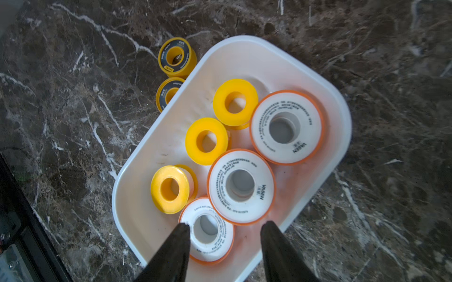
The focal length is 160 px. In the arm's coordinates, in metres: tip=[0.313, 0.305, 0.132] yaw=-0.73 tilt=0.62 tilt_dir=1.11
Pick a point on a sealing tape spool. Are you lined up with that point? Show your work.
Sealing tape spool: pixel (240, 177)
Spot straight below the gripper: (238, 202)
Gap right in the image ≈ 0.001 m
Gap up in the image ≈ 0.023 m
Image right, in the arm's axes = (cos(yaw), sin(yaw)) = (cos(-0.73), sin(-0.73)) = (0.745, -0.667)
Image up, in the arm's axes = (-sin(yaw), cos(yaw)) = (0.667, 0.745)
Move = gap right * image right + gap up * image up = 0.001 * (0.745, -0.667) + 0.023 * (0.667, 0.745) = (0.016, 0.016) m
Target = tip + move = (0.313, 0.305) + (0.016, 0.016) = (0.329, 0.321) m
Length of the move = sqrt(0.016^2 + 0.016^2) = 0.023 m
Lined up (within 0.02 m)? 0.023 >= 0.02, so no
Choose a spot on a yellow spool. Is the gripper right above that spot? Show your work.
Yellow spool: pixel (176, 48)
Spot straight below the gripper: (238, 202)
Gap right in the image ≈ -0.097 m
Gap up in the image ≈ 0.196 m
Image right, in the arm's axes = (cos(yaw), sin(yaw)) = (cos(-0.73), sin(-0.73)) = (0.745, -0.667)
Image up, in the arm's axes = (-sin(yaw), cos(yaw)) = (0.667, 0.745)
Move = gap right * image right + gap up * image up = -0.097 * (0.745, -0.667) + 0.196 * (0.667, 0.745) = (0.058, 0.211) m
Target = tip + move = (0.313, 0.305) + (0.058, 0.211) = (0.371, 0.516) m
Length of the move = sqrt(0.058^2 + 0.211^2) = 0.219 m
Lined up (within 0.02 m)? 0.219 >= 0.02, so no
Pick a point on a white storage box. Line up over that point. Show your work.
White storage box: pixel (244, 57)
Spot straight below the gripper: (238, 202)
Gap right in the image ≈ 0.006 m
Gap up in the image ≈ 0.151 m
Image right, in the arm's axes = (cos(yaw), sin(yaw)) = (cos(-0.73), sin(-0.73)) = (0.745, -0.667)
Image up, in the arm's axes = (-sin(yaw), cos(yaw)) = (0.667, 0.745)
Move = gap right * image right + gap up * image up = 0.006 * (0.745, -0.667) + 0.151 * (0.667, 0.745) = (0.105, 0.108) m
Target = tip + move = (0.313, 0.305) + (0.105, 0.108) = (0.418, 0.413) m
Length of the move = sqrt(0.105^2 + 0.108^2) = 0.151 m
Lined up already (within 0.02 m)? 0.151 >= 0.02, so no
